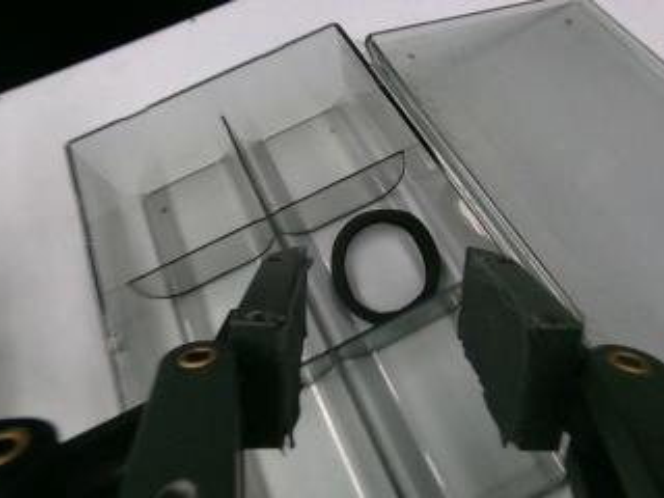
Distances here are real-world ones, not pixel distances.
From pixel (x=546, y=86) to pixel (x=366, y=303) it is 5 in.
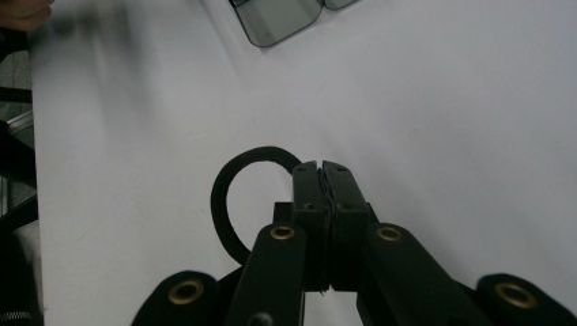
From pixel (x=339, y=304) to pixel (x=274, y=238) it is 4 in.
